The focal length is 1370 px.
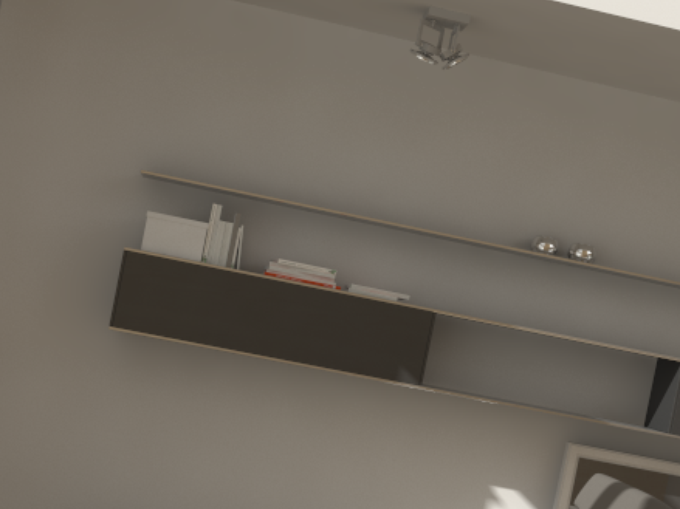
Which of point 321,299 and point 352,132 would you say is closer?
point 321,299

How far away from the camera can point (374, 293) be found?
5.25 m

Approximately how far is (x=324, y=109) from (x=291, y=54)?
247 millimetres

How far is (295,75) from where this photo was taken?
552 cm

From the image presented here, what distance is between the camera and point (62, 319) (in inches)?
213

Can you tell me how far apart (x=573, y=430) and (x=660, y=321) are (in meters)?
0.58

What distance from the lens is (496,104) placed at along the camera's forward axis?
5.60 metres

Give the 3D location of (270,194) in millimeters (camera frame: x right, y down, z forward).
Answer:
(-275, -237, 5500)

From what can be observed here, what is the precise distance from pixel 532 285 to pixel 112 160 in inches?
68.9

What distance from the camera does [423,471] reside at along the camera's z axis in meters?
5.53

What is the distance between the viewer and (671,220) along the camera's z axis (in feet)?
18.6

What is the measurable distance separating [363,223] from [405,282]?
290 millimetres

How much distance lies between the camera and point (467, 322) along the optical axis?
18.3ft

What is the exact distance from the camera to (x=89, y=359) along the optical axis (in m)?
5.41

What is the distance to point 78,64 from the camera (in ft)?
17.8

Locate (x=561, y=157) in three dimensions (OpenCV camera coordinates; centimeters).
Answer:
(90, -40, 562)

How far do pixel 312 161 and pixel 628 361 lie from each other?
153 centimetres

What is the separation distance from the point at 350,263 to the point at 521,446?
1.03m

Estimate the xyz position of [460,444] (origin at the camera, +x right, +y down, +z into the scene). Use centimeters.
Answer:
(49, 78, 555)

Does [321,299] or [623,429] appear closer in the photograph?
[321,299]
